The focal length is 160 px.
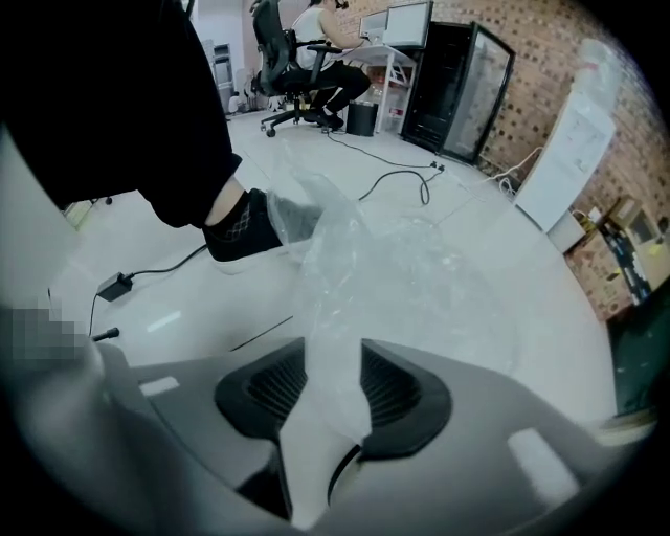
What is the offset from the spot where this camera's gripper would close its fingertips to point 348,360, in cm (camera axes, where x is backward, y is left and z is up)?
(-9.9, -2.5, -8.8)

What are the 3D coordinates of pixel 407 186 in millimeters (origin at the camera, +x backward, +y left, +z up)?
(-533, -272, 285)

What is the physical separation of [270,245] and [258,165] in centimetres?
55.0

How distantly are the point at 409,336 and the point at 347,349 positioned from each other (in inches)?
4.08

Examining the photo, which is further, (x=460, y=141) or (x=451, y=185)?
(x=460, y=141)

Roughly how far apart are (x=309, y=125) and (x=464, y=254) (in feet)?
5.64

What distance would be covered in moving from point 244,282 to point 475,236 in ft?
2.11

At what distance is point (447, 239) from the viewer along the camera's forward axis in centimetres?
37.7

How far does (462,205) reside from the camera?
50.6cm

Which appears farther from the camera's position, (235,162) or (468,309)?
(468,309)

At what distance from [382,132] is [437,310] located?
1.68 m

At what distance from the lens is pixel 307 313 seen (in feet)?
0.81

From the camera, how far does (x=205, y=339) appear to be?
205 mm

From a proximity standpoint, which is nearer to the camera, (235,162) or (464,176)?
(235,162)

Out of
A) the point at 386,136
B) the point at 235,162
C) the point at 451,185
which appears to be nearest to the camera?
the point at 235,162

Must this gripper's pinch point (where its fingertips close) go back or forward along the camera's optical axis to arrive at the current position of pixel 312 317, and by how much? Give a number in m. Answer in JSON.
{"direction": "forward", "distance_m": 0.137}

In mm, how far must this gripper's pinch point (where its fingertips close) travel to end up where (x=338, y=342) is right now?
132

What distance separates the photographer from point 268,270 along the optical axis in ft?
0.95

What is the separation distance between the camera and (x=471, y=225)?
0.43 metres

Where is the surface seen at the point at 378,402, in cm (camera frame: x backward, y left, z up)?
(-7.9, -2.7, -8.9)

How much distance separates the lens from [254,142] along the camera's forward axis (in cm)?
86.2

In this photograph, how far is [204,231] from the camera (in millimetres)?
218

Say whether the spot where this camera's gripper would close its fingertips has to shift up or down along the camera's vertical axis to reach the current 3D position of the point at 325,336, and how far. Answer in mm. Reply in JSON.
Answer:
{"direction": "down", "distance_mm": 59}

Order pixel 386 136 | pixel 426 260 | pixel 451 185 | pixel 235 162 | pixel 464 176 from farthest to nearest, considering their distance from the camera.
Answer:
pixel 386 136 > pixel 464 176 > pixel 451 185 > pixel 426 260 > pixel 235 162

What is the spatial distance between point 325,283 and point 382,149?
0.97 metres

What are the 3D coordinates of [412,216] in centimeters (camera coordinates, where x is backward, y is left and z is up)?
(-42.2, -22.4, 13.4)

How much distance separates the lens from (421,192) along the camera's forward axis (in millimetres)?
519
